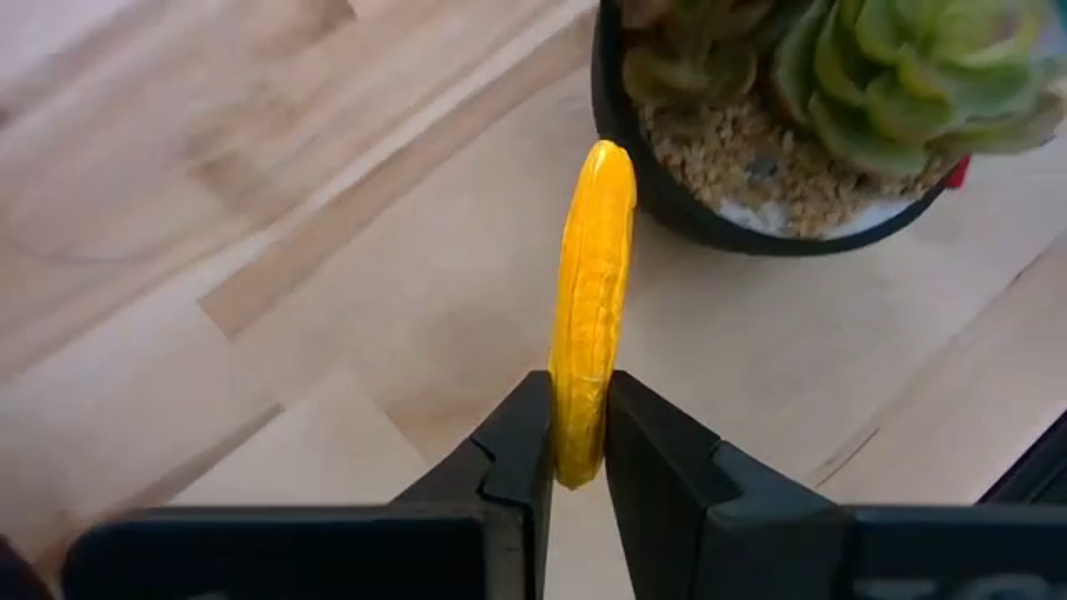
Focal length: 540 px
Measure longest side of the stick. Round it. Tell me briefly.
Around 6 centimeters long.

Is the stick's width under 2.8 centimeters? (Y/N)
Y

